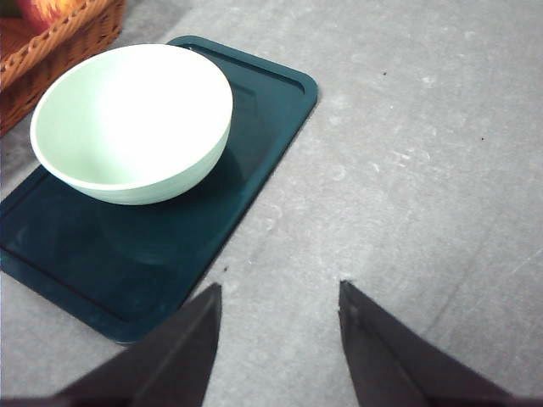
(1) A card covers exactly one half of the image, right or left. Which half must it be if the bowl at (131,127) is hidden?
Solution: left
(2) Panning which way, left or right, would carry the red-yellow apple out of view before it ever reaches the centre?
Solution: right
